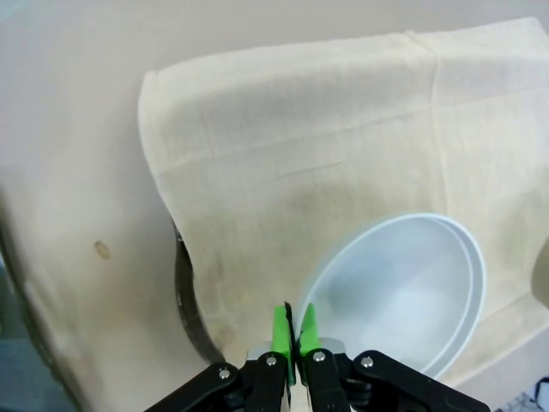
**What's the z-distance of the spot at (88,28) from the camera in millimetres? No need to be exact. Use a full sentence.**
The distance between the camera and the spot at (88,28) comes out to 171 millimetres.

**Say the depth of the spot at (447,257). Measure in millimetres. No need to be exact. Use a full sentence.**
Looking through the camera, the spot at (447,257) is about 150 millimetres away.

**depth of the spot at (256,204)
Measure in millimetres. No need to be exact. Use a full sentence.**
Measured from the camera, the spot at (256,204) is 216 millimetres away.

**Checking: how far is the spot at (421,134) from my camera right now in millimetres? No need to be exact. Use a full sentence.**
The distance between the lens and the spot at (421,134) is 229 millimetres.

